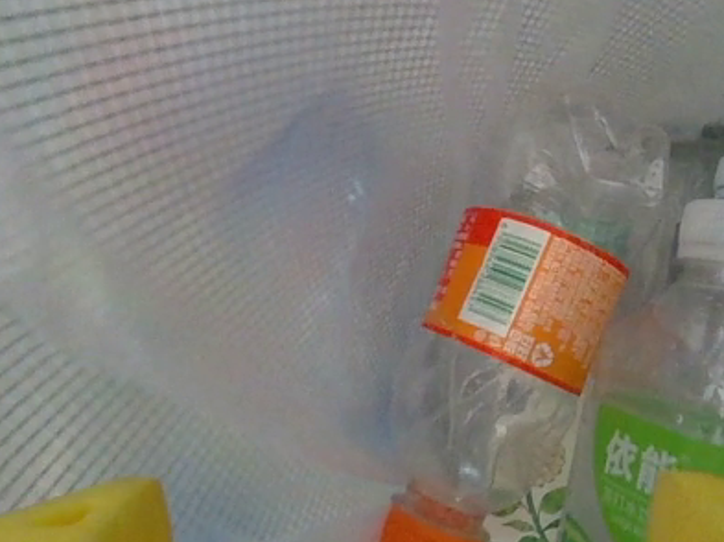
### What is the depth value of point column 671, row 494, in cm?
approximately 8.5 cm

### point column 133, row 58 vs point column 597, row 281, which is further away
point column 597, row 281

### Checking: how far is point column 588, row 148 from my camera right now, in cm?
approximately 21.6 cm

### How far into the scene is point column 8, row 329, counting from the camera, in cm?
approximately 11.1 cm

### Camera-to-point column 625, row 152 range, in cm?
approximately 21.6 cm

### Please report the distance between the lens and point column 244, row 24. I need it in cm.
approximately 12.0 cm

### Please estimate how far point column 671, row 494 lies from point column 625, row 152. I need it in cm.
approximately 15.2 cm

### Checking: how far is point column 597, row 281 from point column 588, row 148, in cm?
approximately 4.1 cm

